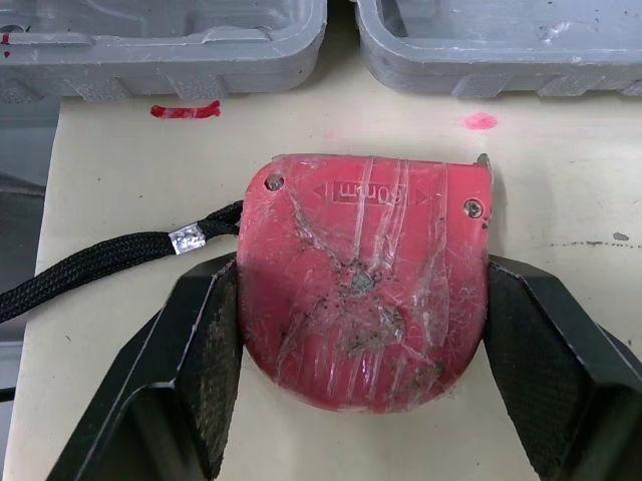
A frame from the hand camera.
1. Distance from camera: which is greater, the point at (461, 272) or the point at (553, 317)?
The point at (461, 272) is deeper.
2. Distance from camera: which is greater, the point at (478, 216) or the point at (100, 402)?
The point at (478, 216) is deeper.
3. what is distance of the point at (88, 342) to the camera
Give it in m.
It's 0.096 meters away.
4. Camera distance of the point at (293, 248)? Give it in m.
It's roughly 0.087 meters from the lens.
